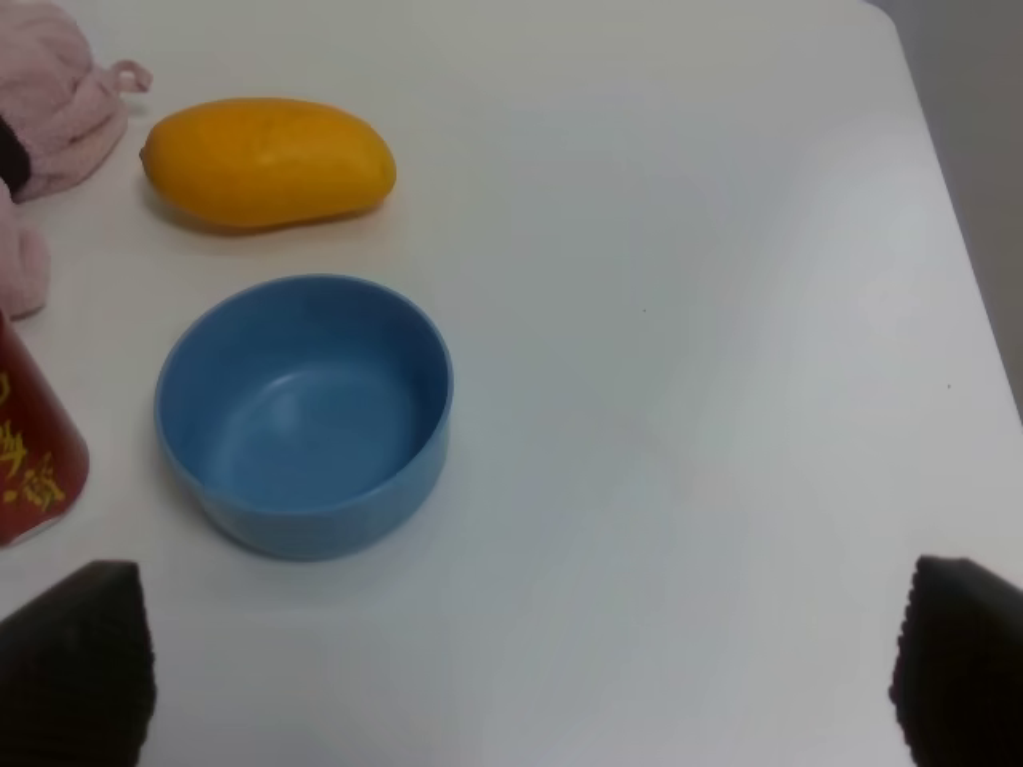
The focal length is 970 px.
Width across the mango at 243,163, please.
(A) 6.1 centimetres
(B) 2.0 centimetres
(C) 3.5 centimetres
(A) 6.1 centimetres

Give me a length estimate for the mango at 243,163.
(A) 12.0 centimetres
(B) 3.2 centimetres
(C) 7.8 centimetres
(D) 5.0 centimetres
(A) 12.0 centimetres

